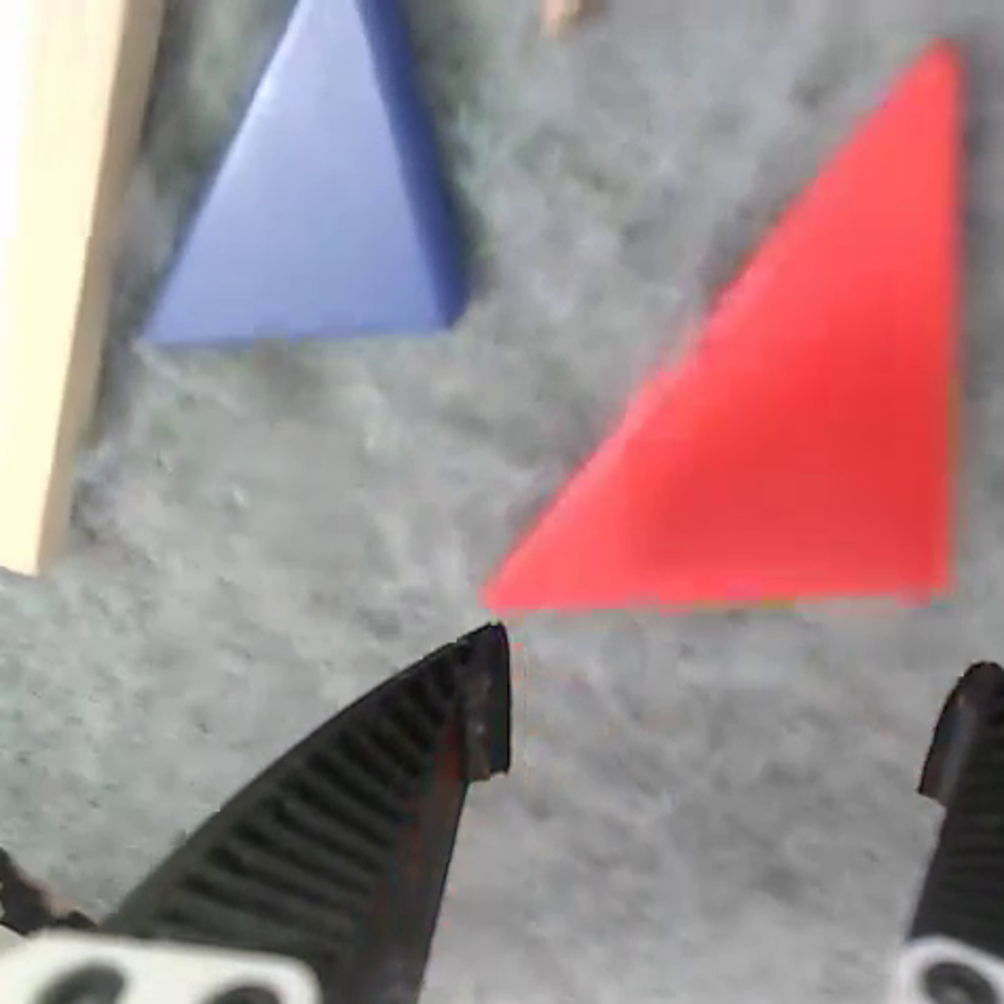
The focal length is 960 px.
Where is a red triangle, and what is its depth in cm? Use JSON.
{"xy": [776, 470], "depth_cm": 13.0}
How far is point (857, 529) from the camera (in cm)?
13.3
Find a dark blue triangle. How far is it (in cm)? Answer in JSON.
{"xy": [326, 231], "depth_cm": 12.2}
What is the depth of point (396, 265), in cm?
12.2
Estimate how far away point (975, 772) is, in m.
0.100
